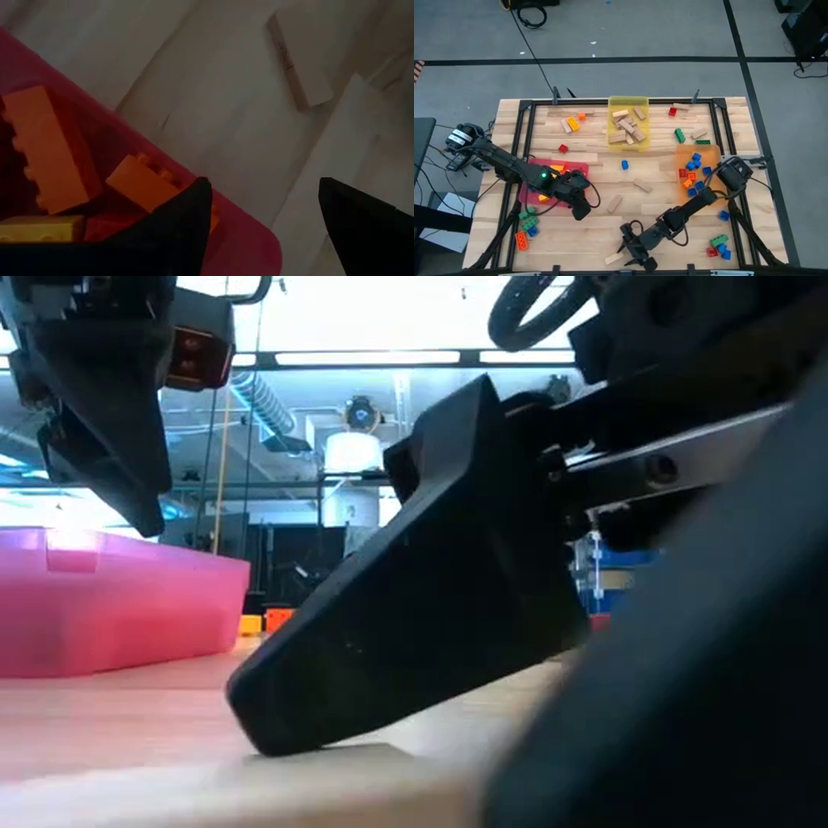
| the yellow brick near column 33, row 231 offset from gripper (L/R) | Left by 10.6 cm. |
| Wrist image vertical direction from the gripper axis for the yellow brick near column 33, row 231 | Down. |
